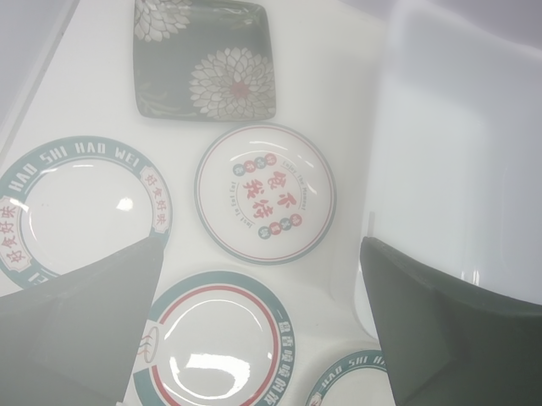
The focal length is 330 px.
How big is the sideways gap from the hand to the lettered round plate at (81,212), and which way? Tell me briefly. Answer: Something like 0.228 m left.
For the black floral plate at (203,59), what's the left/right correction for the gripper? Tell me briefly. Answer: About 0.096 m left.
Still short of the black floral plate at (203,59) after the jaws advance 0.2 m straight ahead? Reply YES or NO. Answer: YES.
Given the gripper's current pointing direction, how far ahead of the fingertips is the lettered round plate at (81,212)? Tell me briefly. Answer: 0.166 m more.
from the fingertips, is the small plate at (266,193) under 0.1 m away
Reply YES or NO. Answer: NO.
